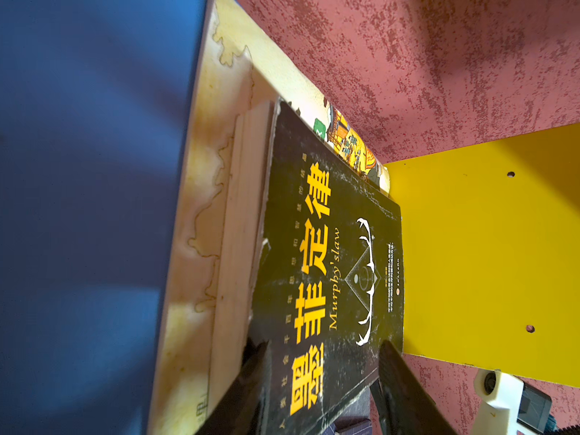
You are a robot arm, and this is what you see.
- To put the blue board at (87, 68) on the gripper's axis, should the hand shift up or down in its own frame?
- It's up.
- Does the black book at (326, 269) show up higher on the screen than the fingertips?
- Yes.
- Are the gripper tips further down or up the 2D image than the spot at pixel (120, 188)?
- In the 2D image, the gripper tips appear further down.
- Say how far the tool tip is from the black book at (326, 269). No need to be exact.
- Around 48 mm, I'd say.
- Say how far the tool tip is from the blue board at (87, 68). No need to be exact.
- Around 119 mm, I'd say.
